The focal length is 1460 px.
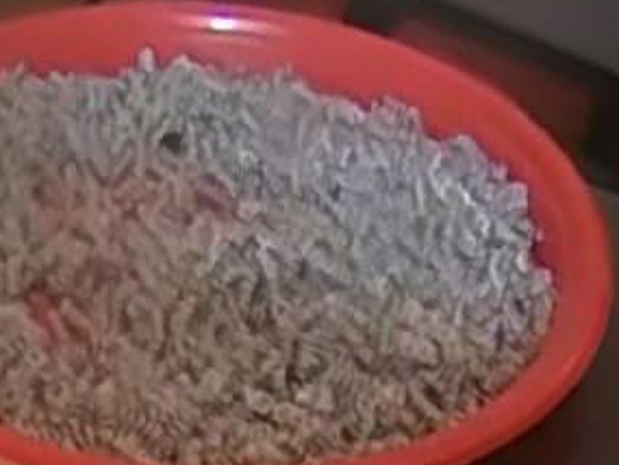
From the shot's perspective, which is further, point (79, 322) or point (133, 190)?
point (133, 190)

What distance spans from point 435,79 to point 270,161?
8.0 cm

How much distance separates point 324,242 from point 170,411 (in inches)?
3.07

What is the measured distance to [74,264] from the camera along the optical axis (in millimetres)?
439

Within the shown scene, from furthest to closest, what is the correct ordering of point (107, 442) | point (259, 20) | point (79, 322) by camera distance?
point (259, 20)
point (79, 322)
point (107, 442)

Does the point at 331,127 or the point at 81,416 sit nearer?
the point at 81,416

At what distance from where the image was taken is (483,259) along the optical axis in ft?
1.47

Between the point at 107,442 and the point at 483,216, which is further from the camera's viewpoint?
the point at 483,216

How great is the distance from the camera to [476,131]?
50.4cm

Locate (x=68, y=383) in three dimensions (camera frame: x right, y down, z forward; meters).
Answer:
(-0.064, 0.040, 0.393)

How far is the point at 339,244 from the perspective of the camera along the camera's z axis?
44.1 centimetres

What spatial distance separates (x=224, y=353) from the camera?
409 millimetres

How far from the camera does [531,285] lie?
445 mm

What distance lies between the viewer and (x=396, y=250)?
0.45 m

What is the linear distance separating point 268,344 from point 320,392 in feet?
0.07

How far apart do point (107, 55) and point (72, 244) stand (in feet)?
0.33

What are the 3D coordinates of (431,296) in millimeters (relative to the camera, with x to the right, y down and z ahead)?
(36, 19, 434)

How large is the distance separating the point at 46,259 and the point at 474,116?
0.523ft

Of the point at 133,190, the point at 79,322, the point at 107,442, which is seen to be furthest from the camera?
the point at 133,190

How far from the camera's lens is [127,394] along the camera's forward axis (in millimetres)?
393

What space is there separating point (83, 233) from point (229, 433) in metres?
0.10

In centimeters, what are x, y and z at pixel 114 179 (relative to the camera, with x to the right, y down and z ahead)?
(-6.4, -1.7, 47.8)

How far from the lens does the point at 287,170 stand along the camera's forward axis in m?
0.47
